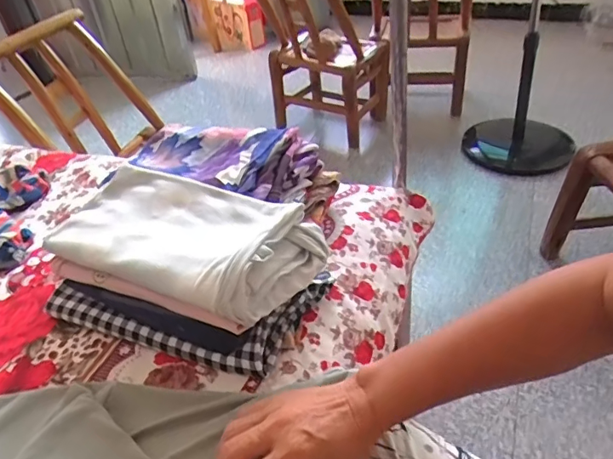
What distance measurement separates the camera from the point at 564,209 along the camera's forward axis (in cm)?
109.8

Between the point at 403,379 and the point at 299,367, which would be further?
the point at 299,367

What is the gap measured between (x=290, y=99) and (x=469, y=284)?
911 millimetres

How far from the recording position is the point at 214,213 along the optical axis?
523 mm

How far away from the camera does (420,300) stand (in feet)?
3.830

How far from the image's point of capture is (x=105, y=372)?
491mm

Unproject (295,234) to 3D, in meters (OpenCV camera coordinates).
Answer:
(-0.011, 0.005, 0.486)

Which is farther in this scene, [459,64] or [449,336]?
[459,64]

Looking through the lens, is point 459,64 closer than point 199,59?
Yes

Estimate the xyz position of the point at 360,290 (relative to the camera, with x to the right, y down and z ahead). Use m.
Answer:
(0.062, 0.070, 0.556)

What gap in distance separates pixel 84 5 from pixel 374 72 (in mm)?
1352

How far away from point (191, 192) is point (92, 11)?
1954 millimetres

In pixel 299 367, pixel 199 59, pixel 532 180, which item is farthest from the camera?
pixel 199 59

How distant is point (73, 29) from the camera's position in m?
1.169

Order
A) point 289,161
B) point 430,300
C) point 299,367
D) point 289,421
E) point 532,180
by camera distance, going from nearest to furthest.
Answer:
point 289,421
point 299,367
point 289,161
point 430,300
point 532,180

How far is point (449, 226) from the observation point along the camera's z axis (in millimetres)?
1299

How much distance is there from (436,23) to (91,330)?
153.2 centimetres

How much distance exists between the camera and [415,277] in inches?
47.56

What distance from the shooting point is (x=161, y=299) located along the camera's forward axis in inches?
18.41

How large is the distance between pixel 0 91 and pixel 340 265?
831 mm

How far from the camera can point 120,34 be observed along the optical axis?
2.137 meters

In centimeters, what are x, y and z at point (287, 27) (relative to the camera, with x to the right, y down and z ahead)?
(-6.1, -64.1, 154.2)

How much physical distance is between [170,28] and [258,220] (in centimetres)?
186.9
